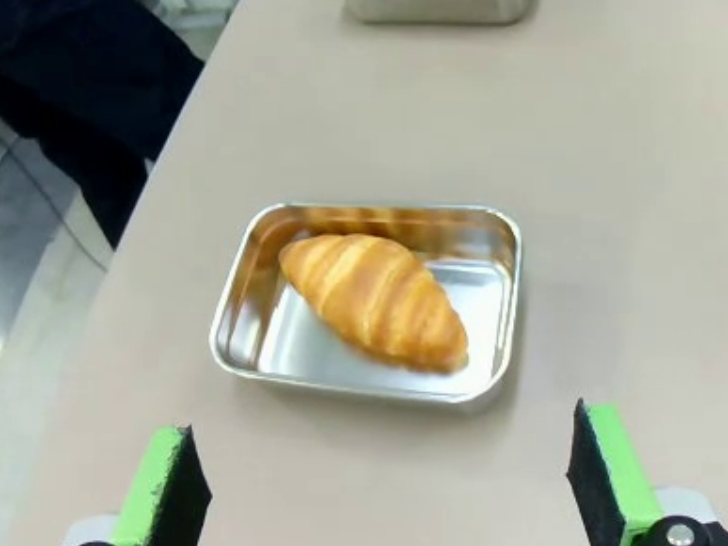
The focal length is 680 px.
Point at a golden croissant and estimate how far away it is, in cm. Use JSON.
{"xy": [364, 283], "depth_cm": 42.2}
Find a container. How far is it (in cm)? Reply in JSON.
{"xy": [268, 336], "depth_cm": 46.6}
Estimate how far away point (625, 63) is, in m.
0.526
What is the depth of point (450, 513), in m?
0.375
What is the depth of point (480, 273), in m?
0.457
